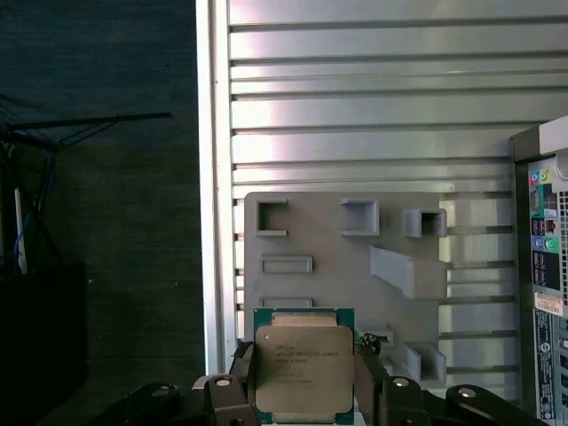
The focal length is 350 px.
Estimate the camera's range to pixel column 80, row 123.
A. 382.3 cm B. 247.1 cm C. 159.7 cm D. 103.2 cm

D

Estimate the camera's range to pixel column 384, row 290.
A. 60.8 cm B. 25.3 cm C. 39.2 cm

C

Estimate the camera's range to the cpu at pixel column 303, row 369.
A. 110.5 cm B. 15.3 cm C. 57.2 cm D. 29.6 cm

B

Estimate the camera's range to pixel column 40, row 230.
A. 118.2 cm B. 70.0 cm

A

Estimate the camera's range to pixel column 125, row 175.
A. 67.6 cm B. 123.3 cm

B

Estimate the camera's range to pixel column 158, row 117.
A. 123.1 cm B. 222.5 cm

A

